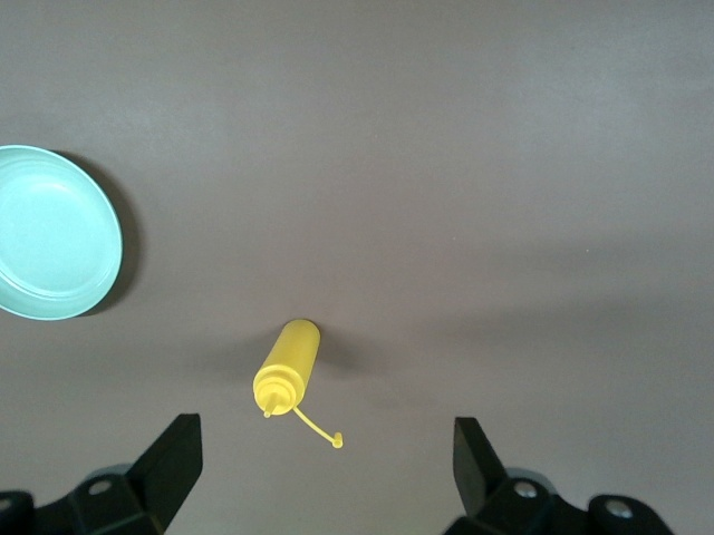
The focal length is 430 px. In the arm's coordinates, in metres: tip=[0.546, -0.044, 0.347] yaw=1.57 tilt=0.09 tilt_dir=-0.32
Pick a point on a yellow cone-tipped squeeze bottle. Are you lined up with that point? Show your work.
Yellow cone-tipped squeeze bottle: pixel (281, 379)
Going straight down, the gripper lands at: (355, 261)
Gap right in the image ~ -0.063 m
Gap up in the image ~ -0.079 m
Image right, in the arm's axes = (cos(yaw), sin(yaw)) = (cos(1.57), sin(1.57)) = (0.001, 1.000)
Image up, in the arm's axes = (-sin(yaw), cos(yaw)) = (-1.000, 0.001)
Move = gap right * image right + gap up * image up = -0.063 * (0.001, 1.000) + (-0.079) * (-1.000, 0.001) = (0.079, -0.063) m
New position = tip + move = (0.546, -0.044) + (0.079, -0.063) = (0.625, -0.107) m
Distance to move = sqrt(0.079**2 + (-0.063)**2) = 0.101 m
Lined up (within 0.02 m)? 0.101 >= 0.02, so no
